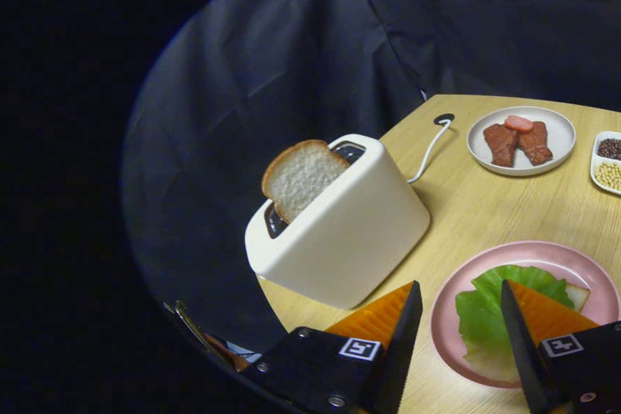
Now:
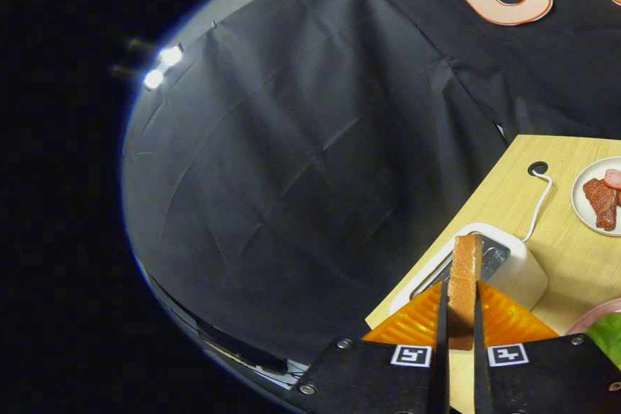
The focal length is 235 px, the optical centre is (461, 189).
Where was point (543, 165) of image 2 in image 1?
[450, 116]
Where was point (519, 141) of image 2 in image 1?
[433, 99]
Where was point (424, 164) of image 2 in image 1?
[341, 122]
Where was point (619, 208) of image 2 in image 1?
[519, 150]
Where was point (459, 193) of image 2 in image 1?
hidden
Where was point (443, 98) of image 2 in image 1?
[372, 59]
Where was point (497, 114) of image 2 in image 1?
[422, 78]
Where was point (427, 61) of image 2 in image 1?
[366, 26]
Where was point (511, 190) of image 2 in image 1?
[413, 137]
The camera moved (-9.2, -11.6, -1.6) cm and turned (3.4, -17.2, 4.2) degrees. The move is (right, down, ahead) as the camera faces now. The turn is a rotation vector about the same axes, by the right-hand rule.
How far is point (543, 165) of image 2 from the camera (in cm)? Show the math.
Same point in image 1: (450, 116)
Lens distortion: too large to triangulate
Depth by eye ≈ 62.5 cm
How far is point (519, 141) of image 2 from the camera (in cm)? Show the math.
Same point in image 1: (433, 99)
Lens distortion: too large to triangulate
Depth by eye ≈ 78.2 cm
